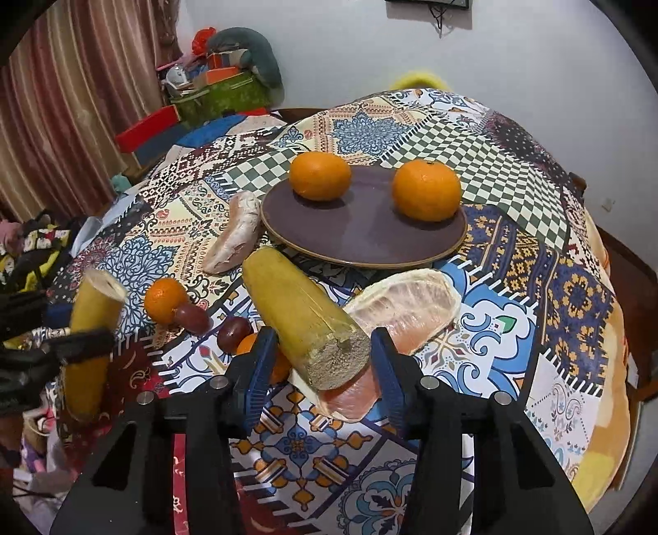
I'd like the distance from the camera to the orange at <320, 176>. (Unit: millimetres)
225

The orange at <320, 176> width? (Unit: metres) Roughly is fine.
0.06

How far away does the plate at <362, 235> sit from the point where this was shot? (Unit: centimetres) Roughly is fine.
21

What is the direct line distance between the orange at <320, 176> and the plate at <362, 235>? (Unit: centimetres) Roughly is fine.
7

